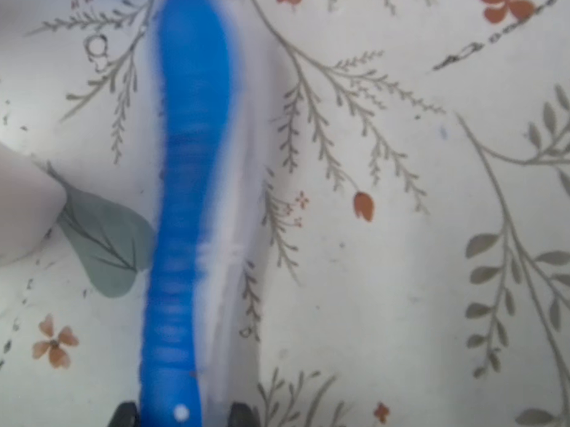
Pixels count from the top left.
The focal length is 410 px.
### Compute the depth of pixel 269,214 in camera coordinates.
The camera is 10.8 centimeters from pixel 269,214.

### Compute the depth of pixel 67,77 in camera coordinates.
The camera is 9.3 centimeters from pixel 67,77.

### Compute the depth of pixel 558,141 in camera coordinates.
The camera is 13.3 centimeters from pixel 558,141.

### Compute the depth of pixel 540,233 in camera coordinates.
The camera is 13.0 centimeters from pixel 540,233.

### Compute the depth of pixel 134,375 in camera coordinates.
The camera is 9.6 centimeters from pixel 134,375.

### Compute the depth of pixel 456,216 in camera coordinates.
The camera is 12.3 centimeters from pixel 456,216.

